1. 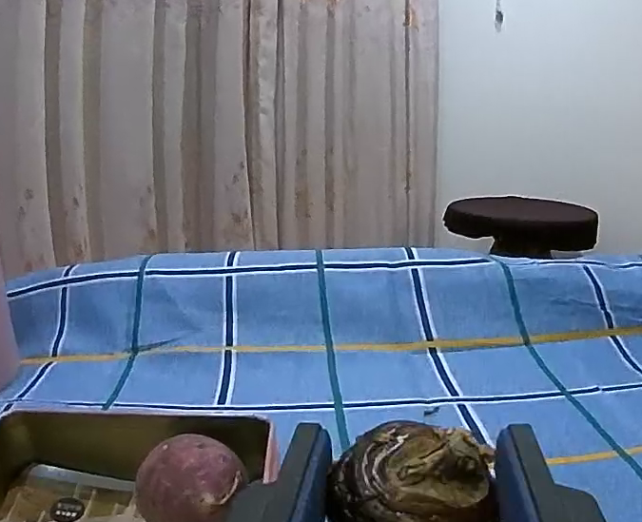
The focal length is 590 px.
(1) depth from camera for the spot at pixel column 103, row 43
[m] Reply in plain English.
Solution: Roughly 1.21m from the viewpoint.
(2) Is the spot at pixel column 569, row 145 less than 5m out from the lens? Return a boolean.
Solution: true
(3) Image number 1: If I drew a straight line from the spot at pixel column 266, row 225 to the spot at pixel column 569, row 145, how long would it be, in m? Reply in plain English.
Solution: The distance is about 1.54m.
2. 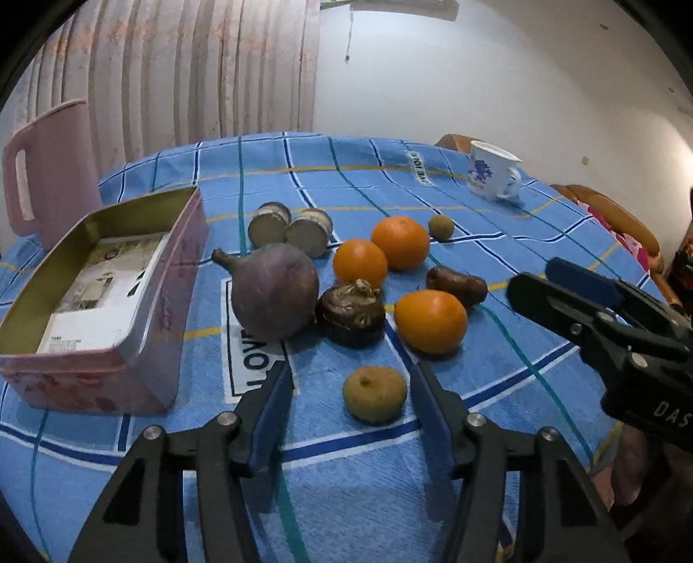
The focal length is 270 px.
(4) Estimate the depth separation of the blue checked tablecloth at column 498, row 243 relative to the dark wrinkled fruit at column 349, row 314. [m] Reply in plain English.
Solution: Roughly 0.13m.
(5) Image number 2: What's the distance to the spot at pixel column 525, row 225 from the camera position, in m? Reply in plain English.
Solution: Looks like 0.34m.
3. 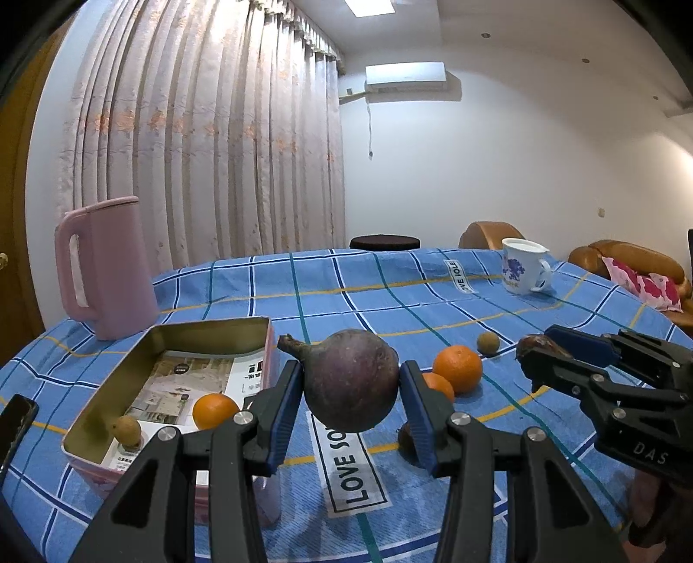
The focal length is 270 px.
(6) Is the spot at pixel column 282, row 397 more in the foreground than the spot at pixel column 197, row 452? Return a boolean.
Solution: false
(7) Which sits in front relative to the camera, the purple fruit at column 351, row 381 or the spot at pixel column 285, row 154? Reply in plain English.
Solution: That would be the purple fruit at column 351, row 381.
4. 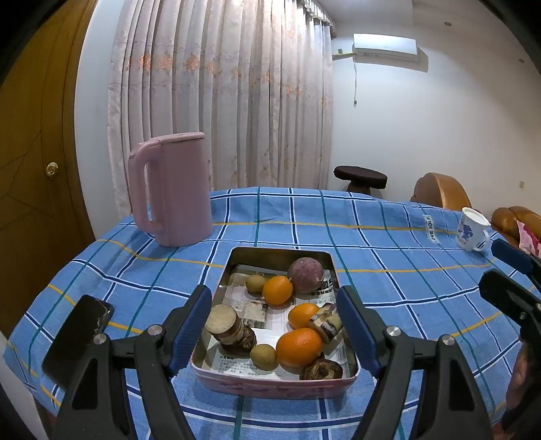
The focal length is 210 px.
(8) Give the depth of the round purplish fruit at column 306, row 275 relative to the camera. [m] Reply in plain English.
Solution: Approximately 0.27m.
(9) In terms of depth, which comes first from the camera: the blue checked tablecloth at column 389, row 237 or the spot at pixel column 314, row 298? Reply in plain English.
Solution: I'd say the spot at pixel column 314, row 298.
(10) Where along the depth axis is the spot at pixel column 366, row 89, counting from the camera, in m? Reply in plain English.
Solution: Maybe 1.96m.
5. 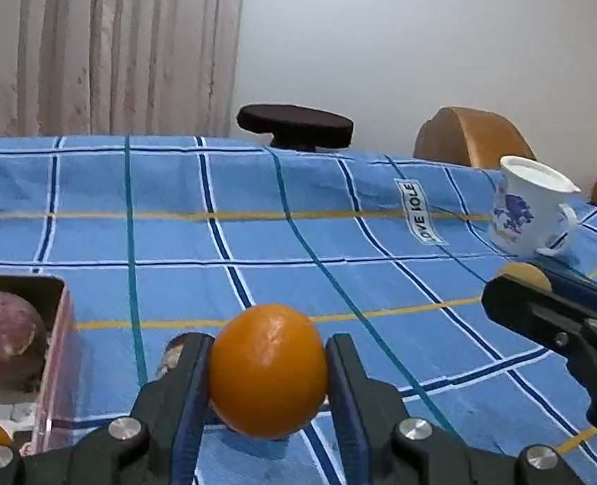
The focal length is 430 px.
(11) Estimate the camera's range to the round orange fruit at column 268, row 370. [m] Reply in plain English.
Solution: Close to 0.10m.
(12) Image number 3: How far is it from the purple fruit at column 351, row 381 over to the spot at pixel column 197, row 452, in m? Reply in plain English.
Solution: About 0.06m.
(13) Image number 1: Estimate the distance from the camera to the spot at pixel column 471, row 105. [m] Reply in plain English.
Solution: Its depth is about 2.65m.
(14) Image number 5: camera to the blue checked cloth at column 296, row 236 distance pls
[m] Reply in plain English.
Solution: Approximately 0.41m.
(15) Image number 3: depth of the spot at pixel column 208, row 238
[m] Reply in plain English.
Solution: Its depth is about 1.19m.
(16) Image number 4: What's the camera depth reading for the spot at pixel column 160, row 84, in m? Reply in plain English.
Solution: Its depth is about 0.68m.
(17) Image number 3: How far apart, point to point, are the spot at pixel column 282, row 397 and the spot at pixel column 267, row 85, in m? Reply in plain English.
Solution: Estimated: 1.88m.
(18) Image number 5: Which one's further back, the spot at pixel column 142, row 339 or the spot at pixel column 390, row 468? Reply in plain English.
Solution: the spot at pixel column 142, row 339
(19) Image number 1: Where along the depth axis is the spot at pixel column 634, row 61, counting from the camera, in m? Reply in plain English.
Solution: It's about 2.22m away.
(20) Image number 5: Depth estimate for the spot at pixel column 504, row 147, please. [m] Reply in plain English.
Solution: Somewhere near 1.39m.
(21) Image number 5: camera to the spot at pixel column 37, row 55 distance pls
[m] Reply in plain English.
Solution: About 1.08m.
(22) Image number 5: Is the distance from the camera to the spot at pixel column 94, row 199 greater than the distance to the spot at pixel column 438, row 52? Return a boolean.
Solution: false
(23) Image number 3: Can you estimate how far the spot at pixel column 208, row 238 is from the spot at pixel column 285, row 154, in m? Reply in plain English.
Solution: Around 0.89m.
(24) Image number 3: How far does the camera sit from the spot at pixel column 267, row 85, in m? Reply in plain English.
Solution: Approximately 1.24m.
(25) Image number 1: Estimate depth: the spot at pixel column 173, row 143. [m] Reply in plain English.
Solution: Its depth is about 1.41m.
